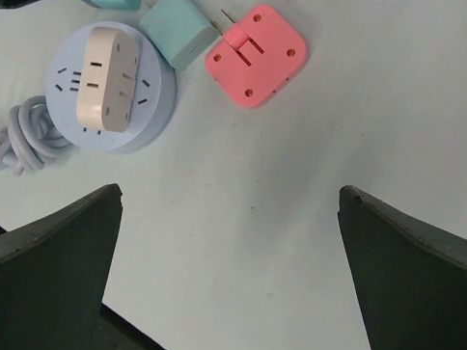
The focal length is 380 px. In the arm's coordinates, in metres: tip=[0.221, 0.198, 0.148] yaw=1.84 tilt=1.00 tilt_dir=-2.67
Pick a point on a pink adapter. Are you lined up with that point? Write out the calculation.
Pink adapter: pixel (260, 52)
Spot straight below the gripper: (284, 185)
Gap right in the picture ≈ -0.013 m
Gap up in the picture ≈ 0.094 m
Picture right, in the arm's axes = (cos(yaw), sin(yaw)) = (cos(1.84), sin(1.84)) = (-0.266, 0.964)
Picture up, in the arm's axes = (-sin(yaw), cos(yaw)) = (-0.964, -0.266)
Move = gap right · picture right + gap up · picture up = -0.013 · (-0.266, 0.964) + 0.094 · (-0.964, -0.266) = (-0.087, -0.038) m
New position = tip + move = (0.221, 0.198) + (-0.087, -0.038) = (0.134, 0.160) m
Length of the move = √((-0.087)² + (-0.038)²) = 0.095 m
Lined up (within 0.02 m)? 0.095 ≥ 0.02, so no
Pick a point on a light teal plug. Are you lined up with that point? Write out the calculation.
Light teal plug: pixel (181, 33)
Spot straight below the gripper: (284, 185)
Gap right in the picture ≈ -0.067 m
Gap up in the picture ≈ 0.109 m
Picture right, in the arm's axes = (cos(yaw), sin(yaw)) = (cos(1.84), sin(1.84)) = (-0.266, 0.964)
Picture up, in the arm's axes = (-sin(yaw), cos(yaw)) = (-0.964, -0.266)
Move = gap right · picture right + gap up · picture up = -0.067 · (-0.266, 0.964) + 0.109 · (-0.964, -0.266) = (-0.087, -0.094) m
New position = tip + move = (0.221, 0.198) + (-0.087, -0.094) = (0.134, 0.104) m
Length of the move = √((-0.087)² + (-0.094)²) = 0.128 m
Lined up (within 0.02 m)? 0.128 ≥ 0.02, so no
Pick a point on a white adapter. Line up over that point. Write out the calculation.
White adapter: pixel (108, 71)
Spot straight below the gripper: (284, 185)
Gap right in the picture ≈ -0.090 m
Gap up in the picture ≈ 0.068 m
Picture right, in the arm's axes = (cos(yaw), sin(yaw)) = (cos(1.84), sin(1.84)) = (-0.266, 0.964)
Picture up, in the arm's axes = (-sin(yaw), cos(yaw)) = (-0.964, -0.266)
Move = gap right · picture right + gap up · picture up = -0.090 · (-0.266, 0.964) + 0.068 · (-0.964, -0.266) = (-0.042, -0.105) m
New position = tip + move = (0.221, 0.198) + (-0.042, -0.105) = (0.179, 0.093) m
Length of the move = √((-0.042)² + (-0.105)²) = 0.113 m
Already lined up (within 0.02 m)? 0.113 ≥ 0.02, so no
